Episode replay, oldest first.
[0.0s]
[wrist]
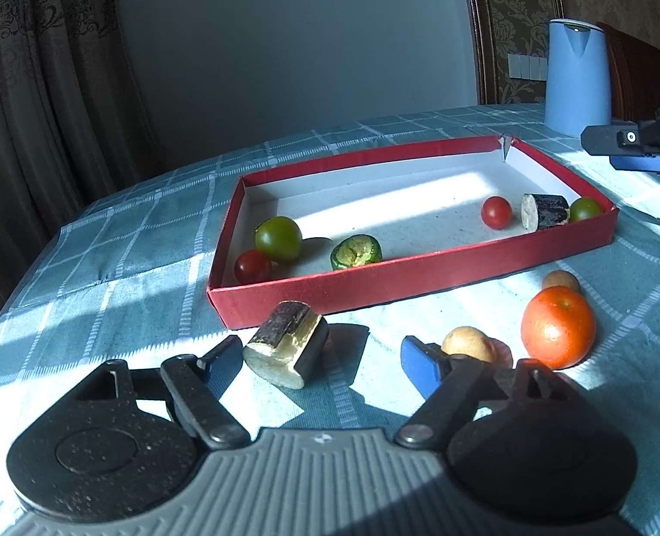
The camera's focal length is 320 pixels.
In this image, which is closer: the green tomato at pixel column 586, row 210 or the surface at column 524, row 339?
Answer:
The surface at column 524, row 339.
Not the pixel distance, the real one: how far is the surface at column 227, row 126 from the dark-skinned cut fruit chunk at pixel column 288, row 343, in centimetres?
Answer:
~114.4 centimeters.
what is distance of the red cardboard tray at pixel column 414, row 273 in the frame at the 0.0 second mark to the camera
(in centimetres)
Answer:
~18.1 centimeters.
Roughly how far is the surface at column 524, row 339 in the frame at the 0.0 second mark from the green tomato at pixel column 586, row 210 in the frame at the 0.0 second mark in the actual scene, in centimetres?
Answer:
~14.4 centimeters.
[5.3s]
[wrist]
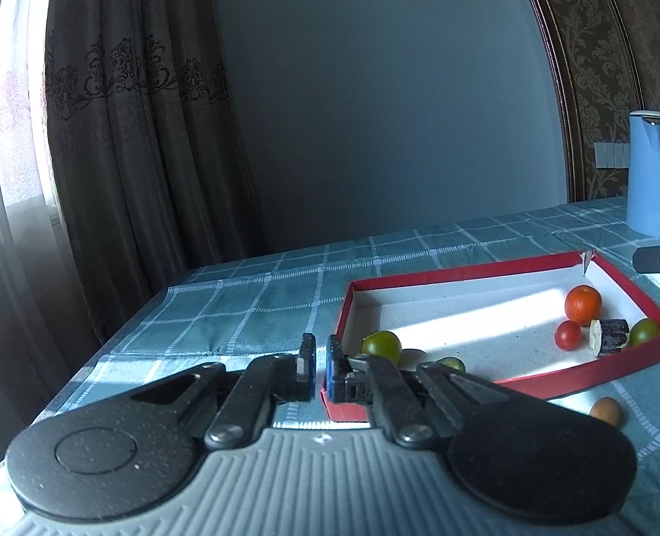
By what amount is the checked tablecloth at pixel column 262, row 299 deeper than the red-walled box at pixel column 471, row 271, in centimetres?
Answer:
~10.9 centimeters.
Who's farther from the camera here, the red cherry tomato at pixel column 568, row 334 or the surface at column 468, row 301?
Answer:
The surface at column 468, row 301.
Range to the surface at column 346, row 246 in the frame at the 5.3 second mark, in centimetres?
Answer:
~62.6 centimeters.
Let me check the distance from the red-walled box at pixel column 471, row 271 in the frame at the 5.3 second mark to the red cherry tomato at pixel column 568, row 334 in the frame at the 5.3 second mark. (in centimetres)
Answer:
~15.0 centimeters.
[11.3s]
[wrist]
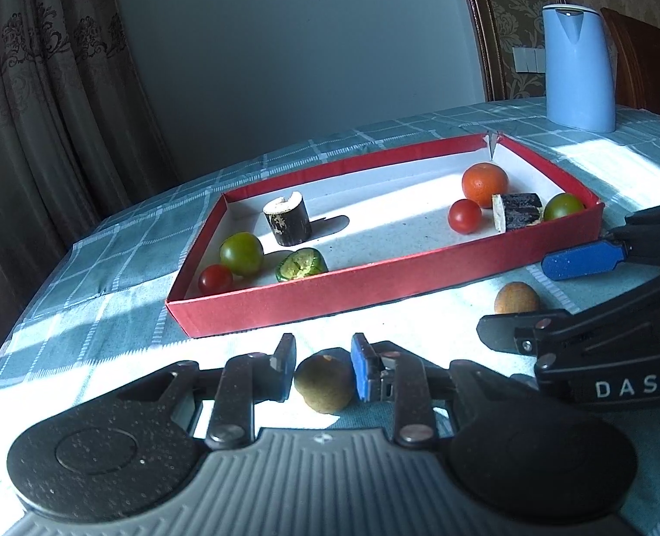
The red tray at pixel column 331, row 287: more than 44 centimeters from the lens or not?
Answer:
No.
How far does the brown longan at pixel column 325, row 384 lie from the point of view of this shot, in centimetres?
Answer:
~13.0 centimeters.
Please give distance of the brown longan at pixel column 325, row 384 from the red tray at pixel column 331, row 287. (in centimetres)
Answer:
~6.5 centimeters.
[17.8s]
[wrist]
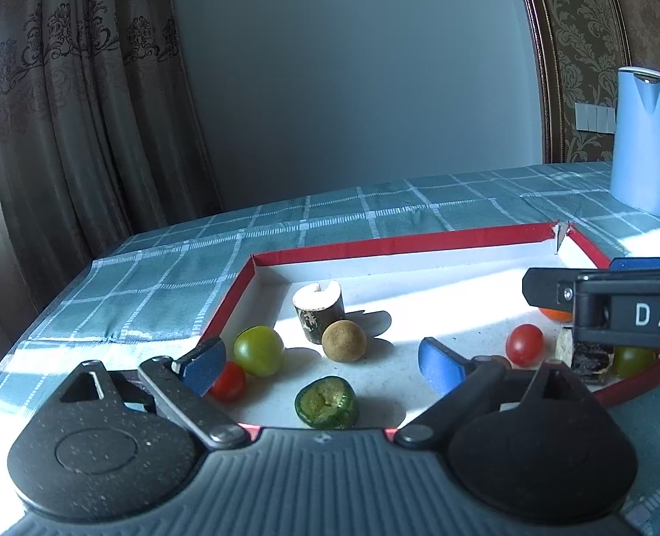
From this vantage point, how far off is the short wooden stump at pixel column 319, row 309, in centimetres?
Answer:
~21.7 centimeters.
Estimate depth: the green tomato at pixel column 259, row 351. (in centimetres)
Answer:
~19.9 centimeters.
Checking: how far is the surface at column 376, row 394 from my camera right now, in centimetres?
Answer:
~18.6 centimeters.
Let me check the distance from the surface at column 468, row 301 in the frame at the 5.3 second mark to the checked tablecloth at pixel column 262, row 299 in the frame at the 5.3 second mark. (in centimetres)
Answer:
~28.3 centimeters.
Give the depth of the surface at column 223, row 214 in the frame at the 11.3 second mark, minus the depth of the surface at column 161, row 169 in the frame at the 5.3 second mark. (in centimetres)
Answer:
-53.4 centimeters.
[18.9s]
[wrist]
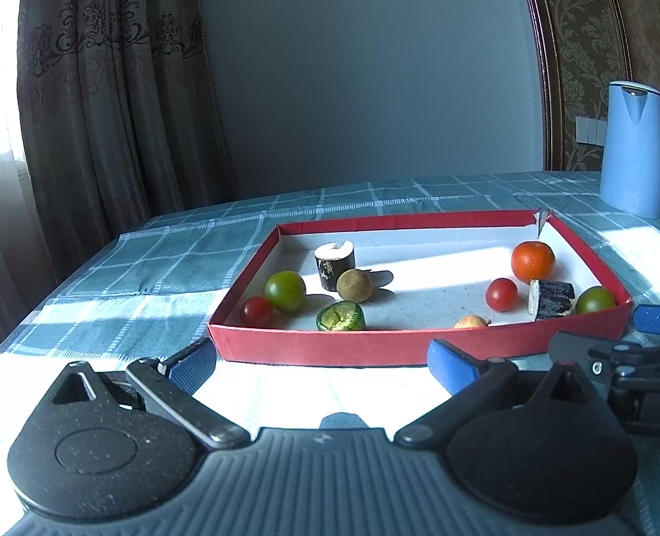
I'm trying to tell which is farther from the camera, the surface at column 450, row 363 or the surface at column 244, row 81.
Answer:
The surface at column 244, row 81.
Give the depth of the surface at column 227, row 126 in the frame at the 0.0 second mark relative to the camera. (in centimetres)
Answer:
~107.8 centimeters.
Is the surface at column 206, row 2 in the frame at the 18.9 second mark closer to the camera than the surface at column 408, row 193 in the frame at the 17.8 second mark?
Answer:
No.
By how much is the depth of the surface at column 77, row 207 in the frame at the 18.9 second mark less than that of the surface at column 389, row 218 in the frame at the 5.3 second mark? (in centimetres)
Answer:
52.5 centimeters.
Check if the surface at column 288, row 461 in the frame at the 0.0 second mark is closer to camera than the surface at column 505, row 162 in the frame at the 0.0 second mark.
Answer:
Yes.
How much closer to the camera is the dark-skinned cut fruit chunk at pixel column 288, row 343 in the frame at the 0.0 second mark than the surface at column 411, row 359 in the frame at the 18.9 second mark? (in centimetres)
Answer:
5.0 centimeters.
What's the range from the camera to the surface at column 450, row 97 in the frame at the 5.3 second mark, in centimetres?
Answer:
~96.0 centimeters.
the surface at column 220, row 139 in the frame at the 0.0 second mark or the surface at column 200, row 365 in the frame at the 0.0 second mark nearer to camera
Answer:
The surface at column 200, row 365 in the frame at the 0.0 second mark.
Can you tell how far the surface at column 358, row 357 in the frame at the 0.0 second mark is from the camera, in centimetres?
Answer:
~16.9 centimeters.
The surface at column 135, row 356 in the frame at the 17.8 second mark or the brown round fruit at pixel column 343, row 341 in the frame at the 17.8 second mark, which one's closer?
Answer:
The brown round fruit at pixel column 343, row 341 in the frame at the 17.8 second mark.
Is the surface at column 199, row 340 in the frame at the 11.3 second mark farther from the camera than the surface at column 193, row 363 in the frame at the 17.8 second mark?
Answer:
Yes.
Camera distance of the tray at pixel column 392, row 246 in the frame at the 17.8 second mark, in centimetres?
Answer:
~29.3 centimeters.
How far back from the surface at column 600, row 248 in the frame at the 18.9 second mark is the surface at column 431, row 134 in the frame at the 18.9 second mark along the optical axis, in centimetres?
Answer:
~73.6 centimeters.
